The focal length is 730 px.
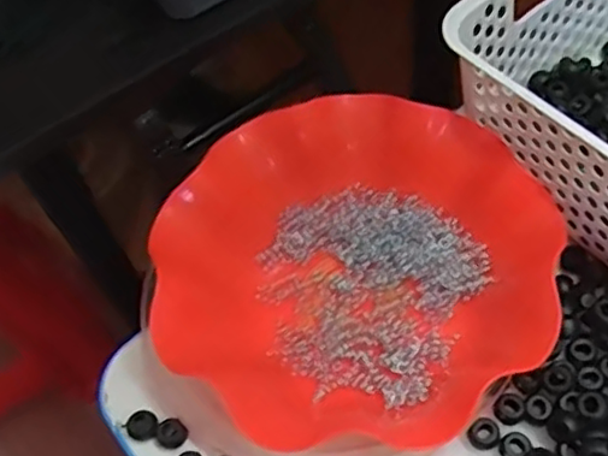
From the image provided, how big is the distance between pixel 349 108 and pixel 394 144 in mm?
38

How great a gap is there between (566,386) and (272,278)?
7.60 inches

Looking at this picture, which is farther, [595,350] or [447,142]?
[447,142]

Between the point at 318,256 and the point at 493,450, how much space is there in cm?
16.5

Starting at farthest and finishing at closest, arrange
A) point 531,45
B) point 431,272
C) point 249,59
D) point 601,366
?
point 249,59
point 531,45
point 431,272
point 601,366

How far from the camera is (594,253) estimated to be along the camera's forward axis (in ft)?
1.474

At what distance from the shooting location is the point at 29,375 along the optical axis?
43.12 inches

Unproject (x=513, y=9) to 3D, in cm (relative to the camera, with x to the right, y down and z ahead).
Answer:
(13.5, -14.0, 47.2)

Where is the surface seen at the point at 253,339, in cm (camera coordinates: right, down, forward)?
(-3.0, 6.8, 44.4)

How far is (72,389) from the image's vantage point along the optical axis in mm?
1133

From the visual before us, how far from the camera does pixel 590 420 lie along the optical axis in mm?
381

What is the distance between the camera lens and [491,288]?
1.424 ft

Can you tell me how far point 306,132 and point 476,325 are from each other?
0.563ft

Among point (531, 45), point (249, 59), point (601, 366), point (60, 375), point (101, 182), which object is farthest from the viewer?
point (60, 375)

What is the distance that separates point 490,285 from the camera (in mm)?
437

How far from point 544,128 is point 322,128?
14.9cm

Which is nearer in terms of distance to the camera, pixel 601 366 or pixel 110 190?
pixel 601 366

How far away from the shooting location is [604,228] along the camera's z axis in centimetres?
42.3

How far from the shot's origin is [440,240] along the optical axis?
0.459 m

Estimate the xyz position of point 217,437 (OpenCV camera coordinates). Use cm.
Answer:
(-5.0, 12.2, 42.3)

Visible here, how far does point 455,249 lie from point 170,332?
0.594 feet

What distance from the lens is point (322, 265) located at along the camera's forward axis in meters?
0.475

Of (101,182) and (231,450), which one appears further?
(101,182)
